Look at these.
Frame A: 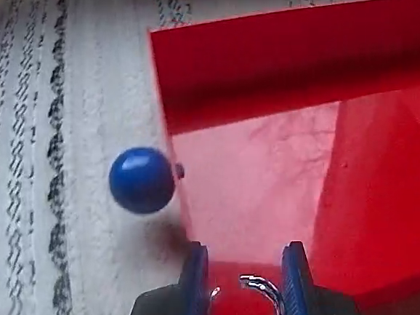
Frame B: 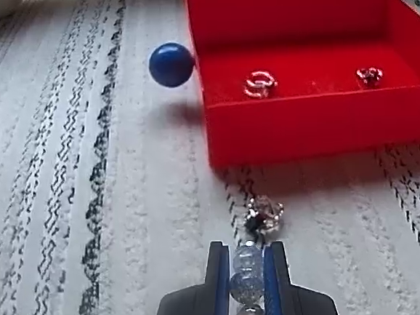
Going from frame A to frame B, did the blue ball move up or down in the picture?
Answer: Up.
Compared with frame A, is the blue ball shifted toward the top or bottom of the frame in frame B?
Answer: Top.
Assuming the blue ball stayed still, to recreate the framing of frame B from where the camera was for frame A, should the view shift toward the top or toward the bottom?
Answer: Toward the bottom.
